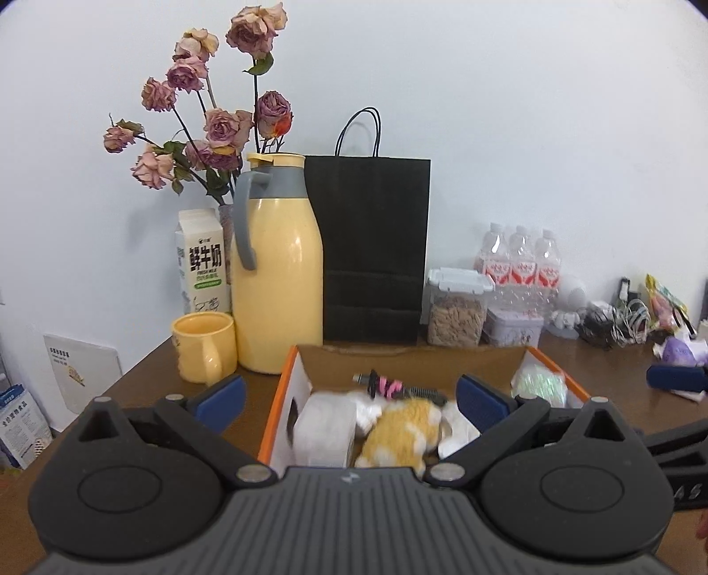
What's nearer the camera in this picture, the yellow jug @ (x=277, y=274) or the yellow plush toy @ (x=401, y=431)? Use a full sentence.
Comparing the yellow jug @ (x=277, y=274) with the yellow plush toy @ (x=401, y=431), the nearer to the camera is the yellow plush toy.
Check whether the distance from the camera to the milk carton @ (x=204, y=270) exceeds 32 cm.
yep
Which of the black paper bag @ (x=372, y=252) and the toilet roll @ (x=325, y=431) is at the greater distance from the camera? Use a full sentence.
In terms of distance to the camera, between the black paper bag @ (x=372, y=252) and the toilet roll @ (x=325, y=431) the larger belongs to the black paper bag.
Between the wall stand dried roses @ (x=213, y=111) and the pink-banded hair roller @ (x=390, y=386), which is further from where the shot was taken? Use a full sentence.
Looking at the pink-banded hair roller @ (x=390, y=386) and the wall stand dried roses @ (x=213, y=111), the one further back is the wall stand dried roses.
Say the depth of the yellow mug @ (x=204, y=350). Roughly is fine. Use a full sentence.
The camera sees the yellow mug @ (x=204, y=350) at a depth of 39 cm.
